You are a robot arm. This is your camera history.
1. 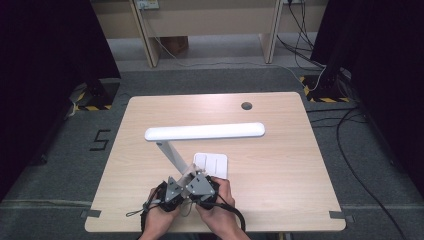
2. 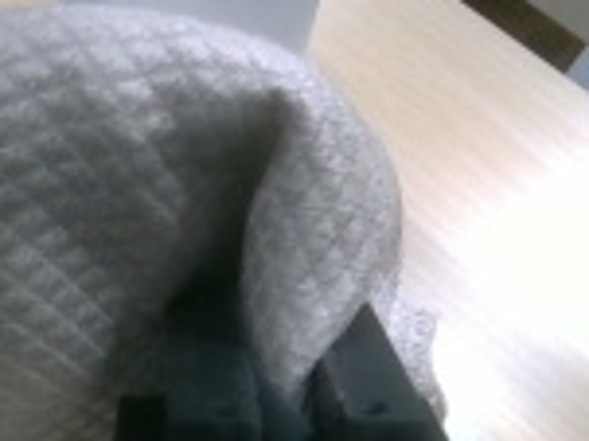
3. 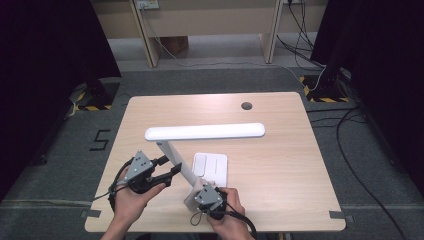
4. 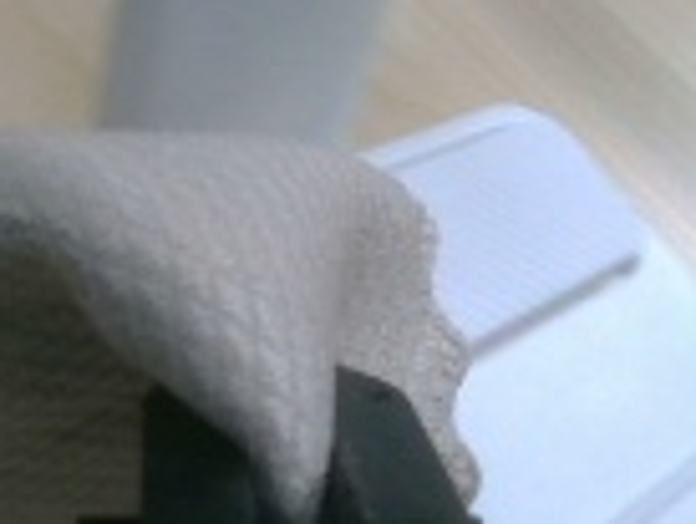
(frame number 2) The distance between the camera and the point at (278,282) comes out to 8.8 cm.
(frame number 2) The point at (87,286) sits 8.2 cm from the camera.
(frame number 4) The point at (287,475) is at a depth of 8.5 cm.
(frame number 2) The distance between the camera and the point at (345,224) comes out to 9.0 cm.
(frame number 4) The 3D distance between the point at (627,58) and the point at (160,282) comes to 26.6 cm.
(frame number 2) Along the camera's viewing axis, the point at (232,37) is 8.6 cm out.
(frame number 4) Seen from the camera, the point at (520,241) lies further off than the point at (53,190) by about 13.5 cm.
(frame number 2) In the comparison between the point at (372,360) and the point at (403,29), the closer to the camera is the point at (372,360).
